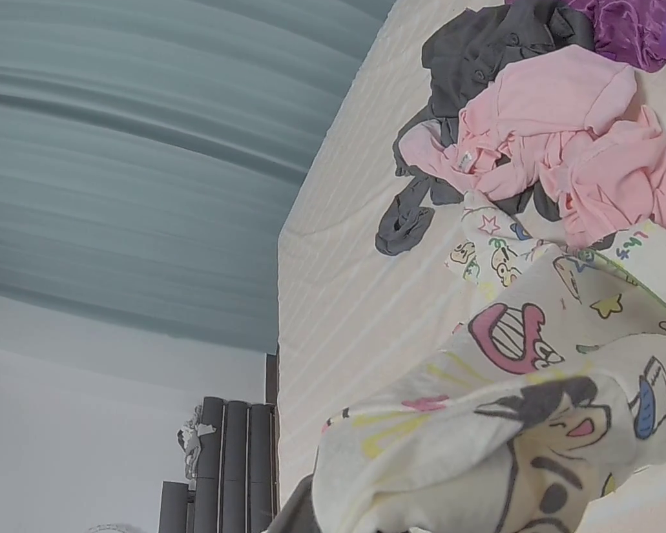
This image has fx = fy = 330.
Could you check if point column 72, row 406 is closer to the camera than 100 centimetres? No.
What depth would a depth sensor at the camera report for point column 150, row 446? 207 centimetres.
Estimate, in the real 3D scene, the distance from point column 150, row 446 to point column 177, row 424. 27 centimetres.
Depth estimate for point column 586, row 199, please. 23 centimetres.
